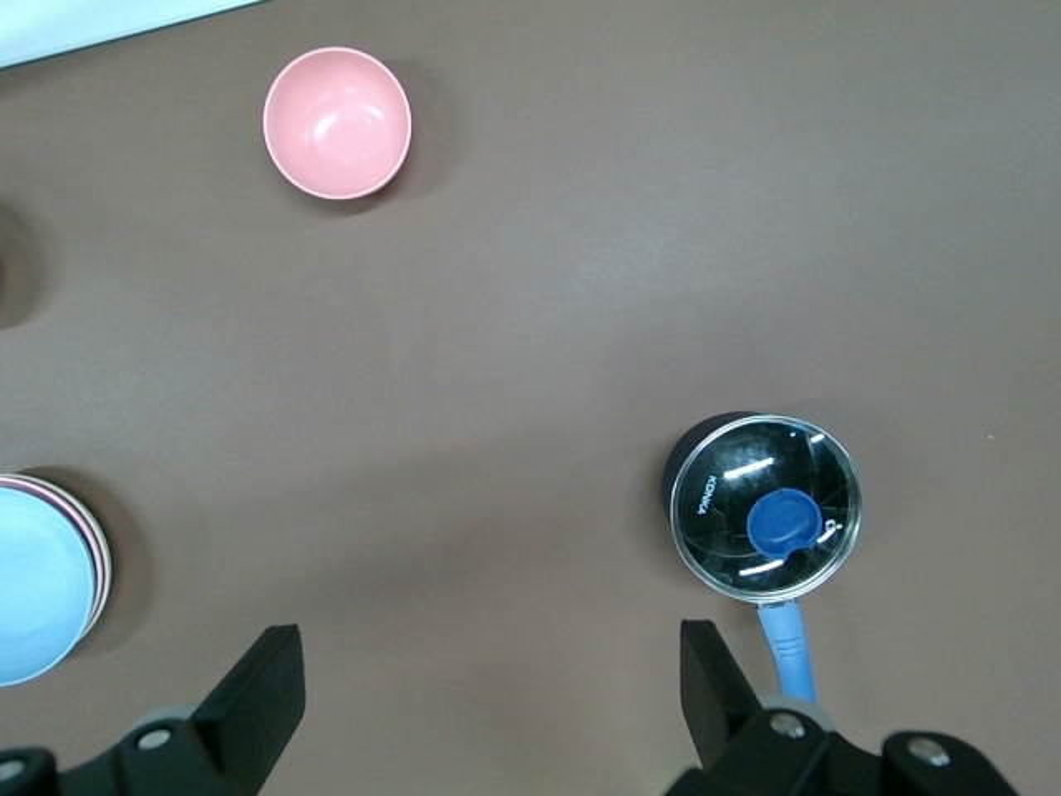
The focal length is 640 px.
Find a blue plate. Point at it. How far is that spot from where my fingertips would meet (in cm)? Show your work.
Where the fingertips would meet: pixel (492, 634), depth ~ 16.4 cm
Blue plate: pixel (33, 572), depth ~ 64.2 cm
Forward = object depth - fingertip depth = 64.2 - 16.4 = 47.8 cm
Right of the fingertips ~ -49.6 cm
Down from the fingertips ~ 11.5 cm
Total distance = sqrt(forward**2 + right**2 + down**2) = sqrt(47.8**2 + (-49.6)**2 + 11.5**2) = 69.8 cm
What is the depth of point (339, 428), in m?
0.662
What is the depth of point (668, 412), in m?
0.651
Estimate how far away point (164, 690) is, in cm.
69.3
